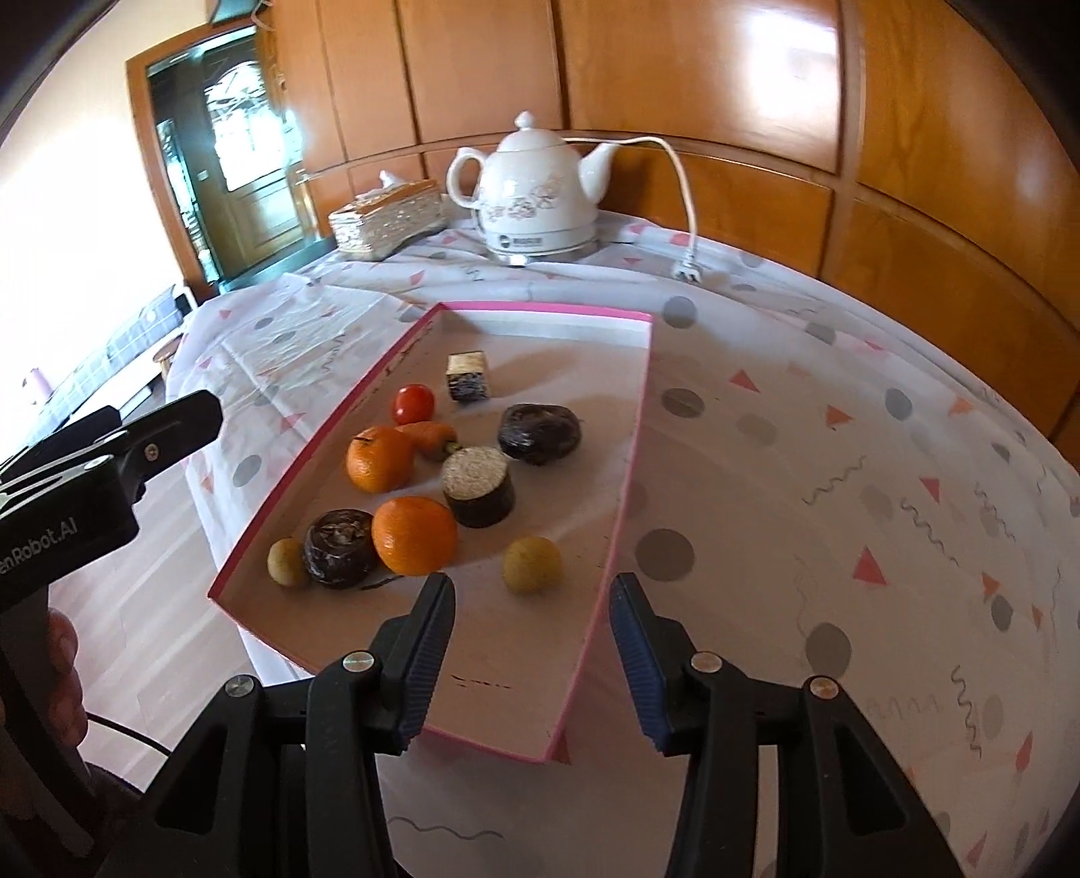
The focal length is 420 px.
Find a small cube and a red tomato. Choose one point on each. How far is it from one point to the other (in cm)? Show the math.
Small cube: at (468, 375), depth ≈ 26.4 cm
Red tomato: at (414, 402), depth ≈ 26.1 cm
Gap across the image ≈ 3.9 cm
Depth gap = 26.4 - 26.1 = 0.3 cm
Distance = √(gap across the image² + depth gap²) = √(3.9² + 0.3²) = 3.9 cm
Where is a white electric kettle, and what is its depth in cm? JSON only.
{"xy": [534, 193], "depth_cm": 39.8}
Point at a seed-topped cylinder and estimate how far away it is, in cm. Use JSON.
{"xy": [480, 485], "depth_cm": 20.1}
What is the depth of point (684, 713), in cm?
6.5
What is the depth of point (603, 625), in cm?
17.8
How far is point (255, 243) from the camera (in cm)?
303.5
